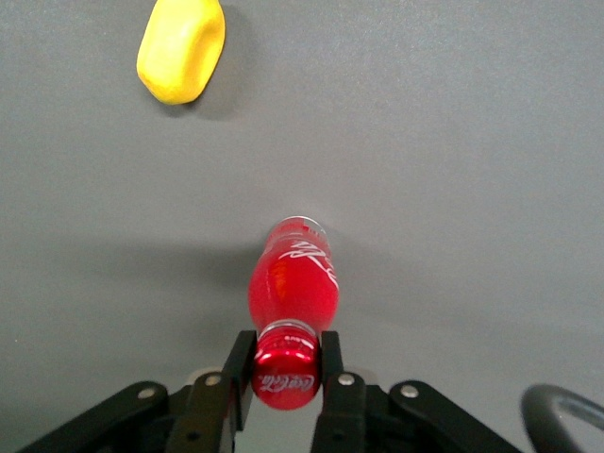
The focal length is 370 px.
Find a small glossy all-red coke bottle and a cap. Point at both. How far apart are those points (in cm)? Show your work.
Small glossy all-red coke bottle: at (293, 296), depth ≈ 17.1 cm
Cap: at (286, 377), depth ≈ 13.1 cm
Gap in the image plane ≈ 2.2 cm
Depth gap = 17.1 - 13.1 = 4.0 cm
Straight-line distance = √(gap in the image plane² + depth gap²) = √(2.2² + 4.0²) = 4.6 cm
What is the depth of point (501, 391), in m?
0.343
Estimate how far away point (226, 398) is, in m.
0.107
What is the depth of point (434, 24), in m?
0.274
